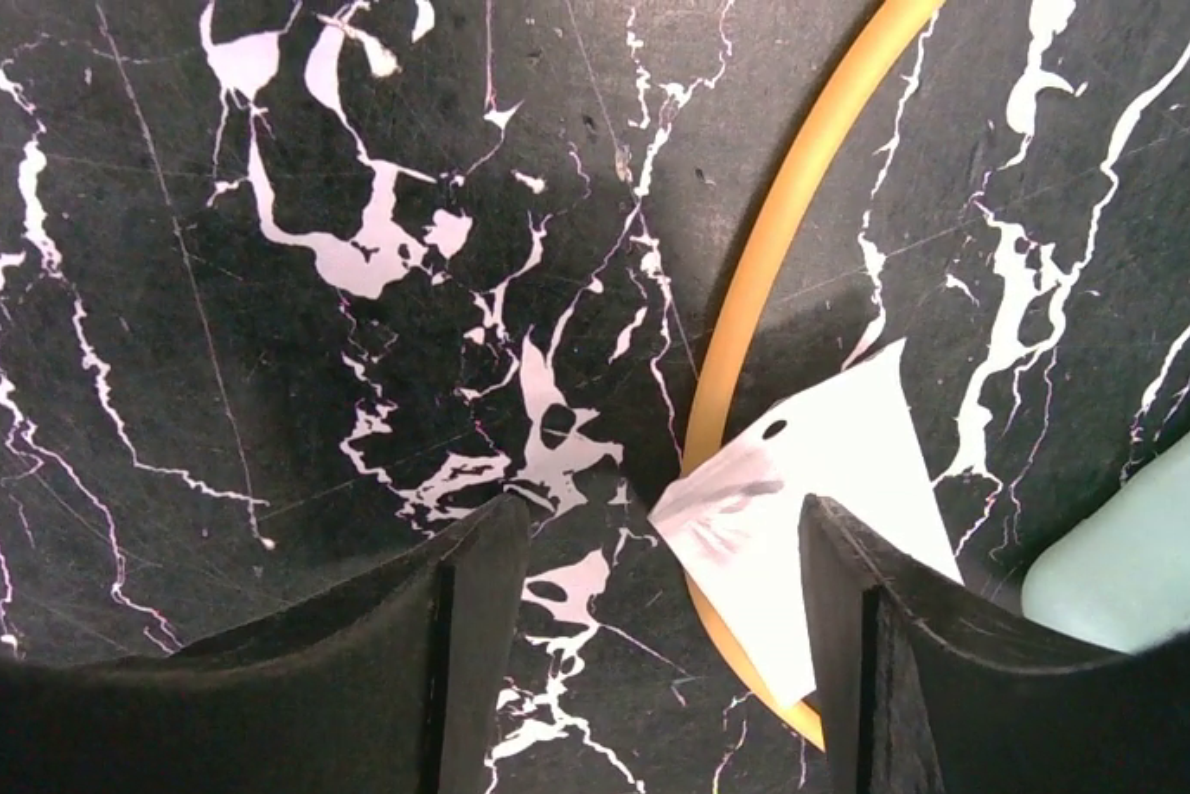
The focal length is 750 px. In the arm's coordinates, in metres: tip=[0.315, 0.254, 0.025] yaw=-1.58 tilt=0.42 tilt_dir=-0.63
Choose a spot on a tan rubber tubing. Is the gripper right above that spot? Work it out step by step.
Tan rubber tubing: pixel (888, 42)
Where the gripper would land: (658, 511)
Offset right in the picture ≈ 0.040 m
Offset up in the picture ≈ 0.082 m
Picture right, in the arm's axes = (cos(yaw), sin(yaw)) = (cos(-1.58), sin(-1.58)) = (-0.009, -1.000)
Picture up, in the arm's axes = (-sin(yaw), cos(yaw)) = (1.000, -0.009)
Move = offset right * picture right + offset up * picture up = 0.040 * (-0.009, -1.000) + 0.082 * (1.000, -0.009) = (0.082, -0.041) m
New position = tip + move = (0.315, 0.254) + (0.082, -0.041) = (0.397, 0.213) m
Length of the move = sqrt(0.082^2 + (-0.041)^2) = 0.092 m
Lined up (within 0.02 m)? 0.092 >= 0.02, so no
